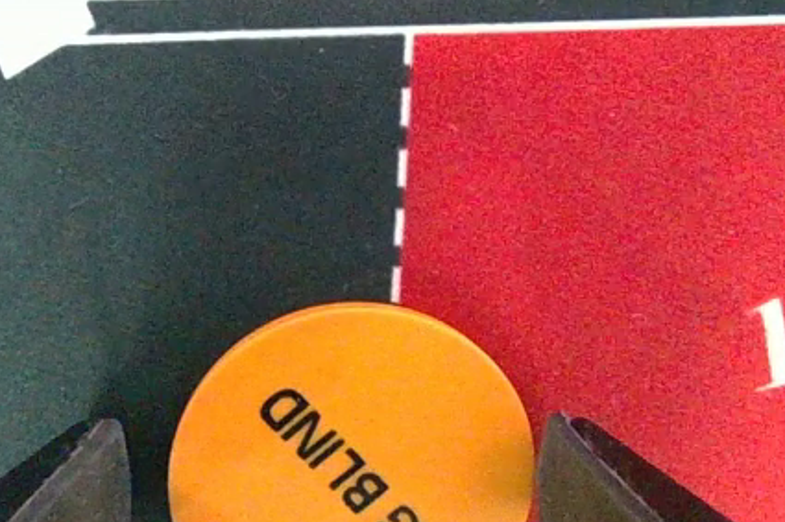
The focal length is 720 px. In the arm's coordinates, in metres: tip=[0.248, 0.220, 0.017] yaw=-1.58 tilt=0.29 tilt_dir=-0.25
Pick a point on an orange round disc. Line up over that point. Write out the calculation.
Orange round disc: pixel (351, 465)
Spot straight below the gripper: (333, 462)
Gap right in the image ≈ 0.002 m
Gap up in the image ≈ 0.001 m
Image right, in the arm's axes = (cos(yaw), sin(yaw)) = (cos(-1.58), sin(-1.58)) = (-0.009, -1.000)
Image up, in the arm's axes = (-sin(yaw), cos(yaw)) = (1.000, -0.009)
Move = gap right · image right + gap up · image up = 0.002 · (-0.009, -1.000) + 0.001 · (1.000, -0.009) = (0.001, -0.002) m
Target = tip + move = (0.248, 0.220) + (0.001, -0.002) = (0.249, 0.218) m
Length of the move = √(0.001² + (-0.002)²) = 0.002 m
Already lined up (within 0.02 m)? 0.002 < 0.02, so yes
